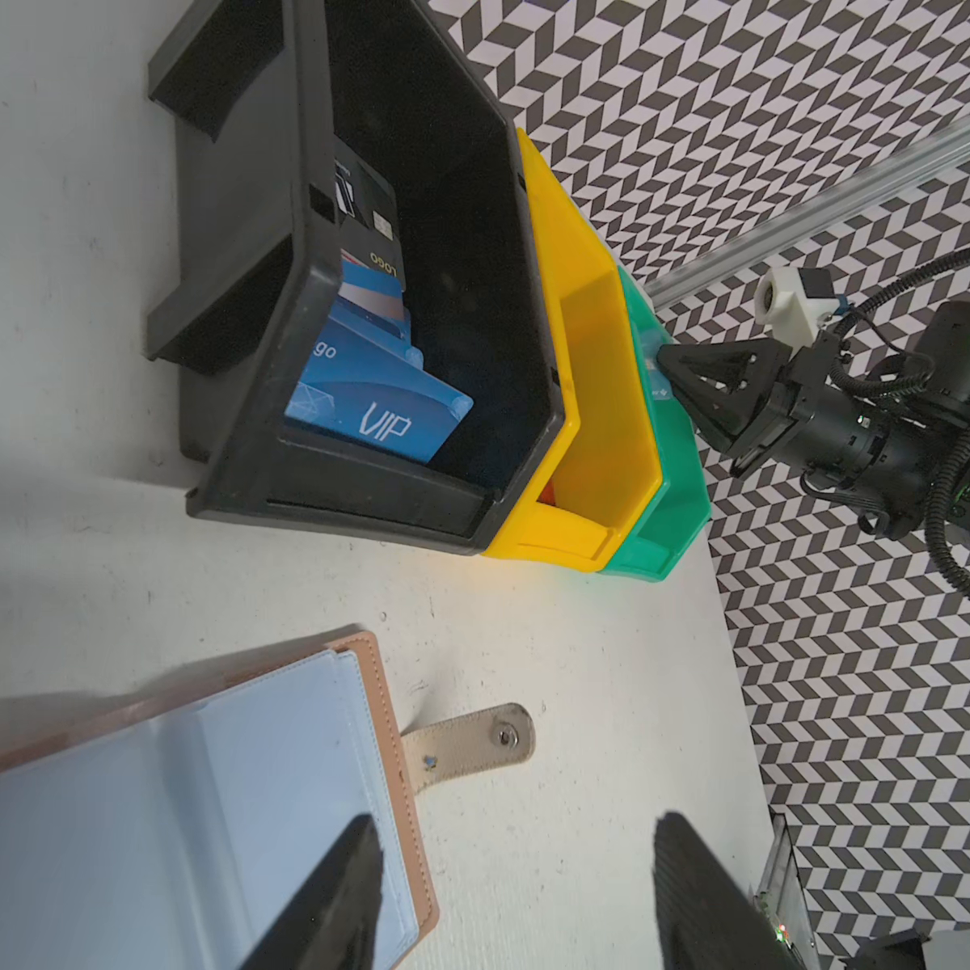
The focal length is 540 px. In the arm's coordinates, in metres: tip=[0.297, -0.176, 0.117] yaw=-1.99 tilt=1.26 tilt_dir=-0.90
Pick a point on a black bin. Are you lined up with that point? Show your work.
Black bin: at (296, 48)
Going straight down, the gripper lands at: (197, 838)
Offset right in the image ≈ -0.066 m (measured in the arm's xy plane; from this camera angle, the point appears right of the landing spot)
Offset up in the image ≈ 0.163 m
Image right, in the arm's axes = (cos(yaw), sin(yaw)) = (cos(-1.99), sin(-1.99)) = (-0.407, -0.913)
Image up, in the arm's axes = (-sin(yaw), cos(yaw)) = (0.913, -0.407)
Move = offset right · image right + offset up · image up = -0.066 · (-0.407, -0.913) + 0.163 · (0.913, -0.407) = (0.176, -0.006) m
Goal = tip + move = (0.297, -0.176) + (0.176, -0.006) = (0.473, -0.182) m
Length of the move = √(0.176² + (-0.006)²) = 0.176 m
Lined up (within 0.02 m)? 0.176 ≥ 0.02, so no
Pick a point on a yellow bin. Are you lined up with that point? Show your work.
Yellow bin: at (603, 459)
Going straight down, the gripper lands at: (197, 838)
Offset right in the image ≈ 0.176 m
Offset up in the image ≈ 0.197 m
Image right, in the arm's axes = (cos(yaw), sin(yaw)) = (cos(-1.99), sin(-1.99)) = (-0.407, -0.913)
Image up, in the arm's axes = (-sin(yaw), cos(yaw)) = (0.913, -0.407)
Move = offset right · image right + offset up · image up = 0.176 · (-0.407, -0.913) + 0.197 · (0.913, -0.407) = (0.108, -0.241) m
Goal = tip + move = (0.297, -0.176) + (0.108, -0.241) = (0.405, -0.417) m
Length of the move = √(0.108² + (-0.241)²) = 0.264 m
Lined up (within 0.02 m)? 0.264 ≥ 0.02, so no
